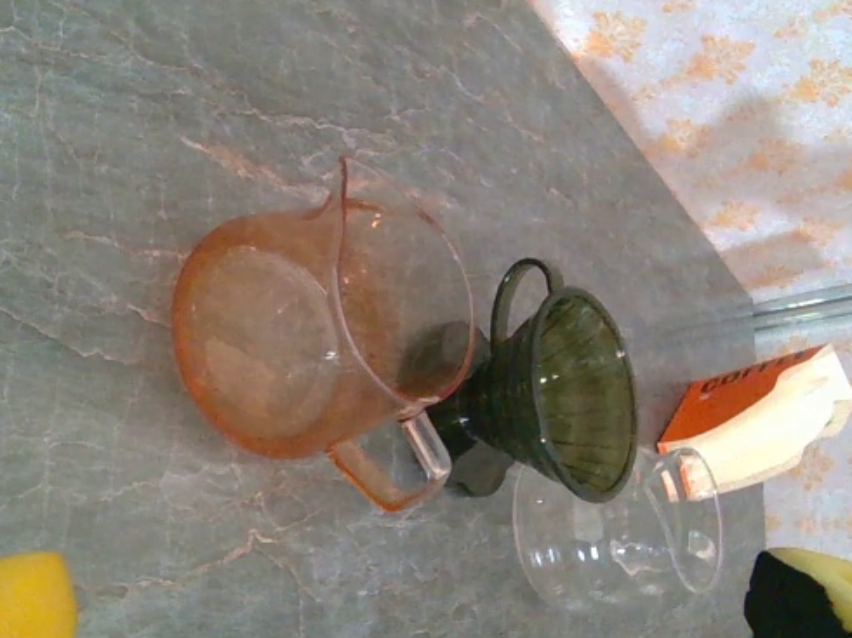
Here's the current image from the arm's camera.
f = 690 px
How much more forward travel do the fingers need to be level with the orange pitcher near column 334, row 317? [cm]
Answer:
About 13.2 cm.
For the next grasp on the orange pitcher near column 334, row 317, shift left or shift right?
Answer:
Left for the orange pitcher near column 334, row 317.
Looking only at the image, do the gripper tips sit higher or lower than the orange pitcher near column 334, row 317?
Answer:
In the image, the gripper tips appear lower than the orange pitcher near column 334, row 317.
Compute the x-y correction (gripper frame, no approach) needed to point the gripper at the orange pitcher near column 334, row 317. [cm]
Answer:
It's 2.4 cm left and 2.0 cm down in the gripper's frame.
